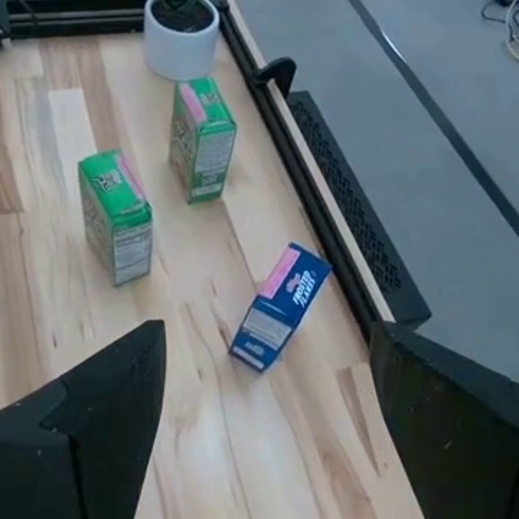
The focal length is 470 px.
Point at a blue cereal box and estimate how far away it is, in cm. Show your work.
Location: (290, 287)
Edges: (258, 295), (300, 320)
Size in pixels = sqrt((300 - 258)**2 + (320 - 295)**2) = 49 px
Real size ~ 3.9 cm
Distance from the camera = focal length * real size / size in pixels = 470 * 3.9 / 49 = 37.4 cm
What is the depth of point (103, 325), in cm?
46.8
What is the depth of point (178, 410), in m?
0.439
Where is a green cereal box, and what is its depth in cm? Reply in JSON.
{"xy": [114, 203], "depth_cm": 39.2}
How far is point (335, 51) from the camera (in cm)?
232.7
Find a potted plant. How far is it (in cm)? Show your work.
Location: (182, 20)
Edges: (144, 40), (215, 40)
Size in pixels = 215 - 144 = 71 px
Real size ~ 9.7 cm
Distance from the camera = focal length * real size / size in pixels = 470 * 9.7 / 71 = 64.2 cm
